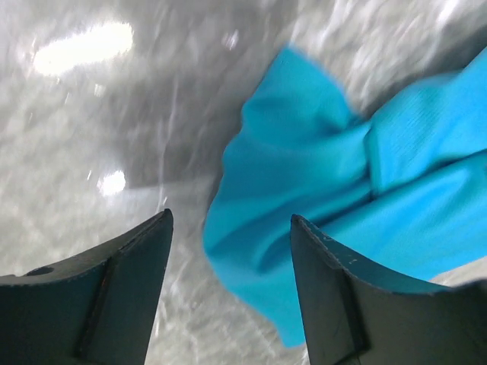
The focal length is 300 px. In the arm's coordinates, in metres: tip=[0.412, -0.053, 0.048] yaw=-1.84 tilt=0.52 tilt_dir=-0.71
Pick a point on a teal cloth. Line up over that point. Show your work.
Teal cloth: at (393, 182)
Going straight down, the gripper lands at: (222, 198)
Error right in the image ≈ 0.094 m
Error up in the image ≈ 0.010 m
Image right, in the arm's axes = (cos(yaw), sin(yaw)) = (cos(-1.84), sin(-1.84)) = (-0.266, -0.964)
Image up, in the arm's axes = (-sin(yaw), cos(yaw)) = (0.964, -0.266)
Move = error right × image right + error up × image up = 0.094 × (-0.266, -0.964) + 0.010 × (0.964, -0.266) = (-0.015, -0.093) m
Goal = tip + move = (0.412, -0.053) + (-0.015, -0.093) = (0.397, -0.146) m
Length of the move = √((-0.015)² + (-0.093)²) = 0.094 m
Lined up before the move (within 0.02 m)? 0.094 ≥ 0.02, so no
